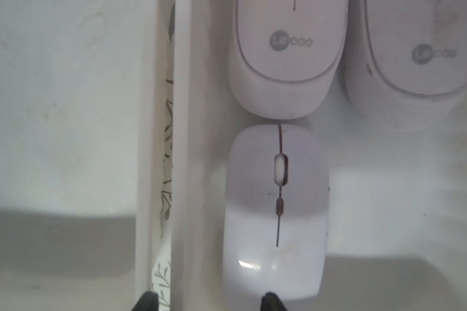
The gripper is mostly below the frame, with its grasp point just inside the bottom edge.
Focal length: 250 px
- Left or right of the gripper: the pale mouse at (275, 219)?
- Right
- Distance the end effector must still advance to draw even with the pale mouse at (275, 219)?
- 38 millimeters
- Measure how far the pale mouse at (275, 219) sits above or below the gripper's centerline in the wrist view.
- 11 millimeters up
